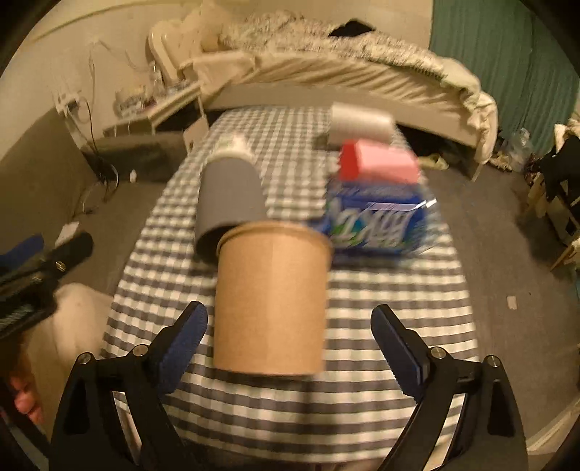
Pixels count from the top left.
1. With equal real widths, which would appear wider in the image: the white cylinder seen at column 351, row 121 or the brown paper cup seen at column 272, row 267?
the brown paper cup
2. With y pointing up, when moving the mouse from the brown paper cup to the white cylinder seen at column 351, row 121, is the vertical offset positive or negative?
positive
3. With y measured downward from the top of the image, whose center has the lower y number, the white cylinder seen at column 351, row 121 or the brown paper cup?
the white cylinder
